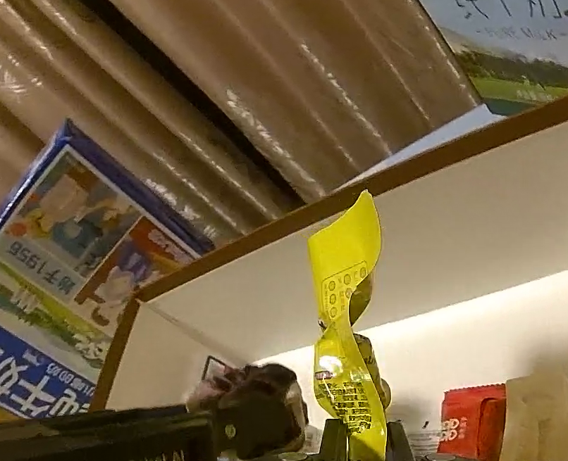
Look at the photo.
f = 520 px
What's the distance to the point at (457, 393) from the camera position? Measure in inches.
10.4 in
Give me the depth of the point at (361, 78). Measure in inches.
53.3 in
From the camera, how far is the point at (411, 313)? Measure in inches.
13.3 in
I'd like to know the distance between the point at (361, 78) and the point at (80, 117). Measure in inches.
31.4 in
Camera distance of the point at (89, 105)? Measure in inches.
55.6 in
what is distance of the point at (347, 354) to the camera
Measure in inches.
4.8 in
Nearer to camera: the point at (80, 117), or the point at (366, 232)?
the point at (366, 232)
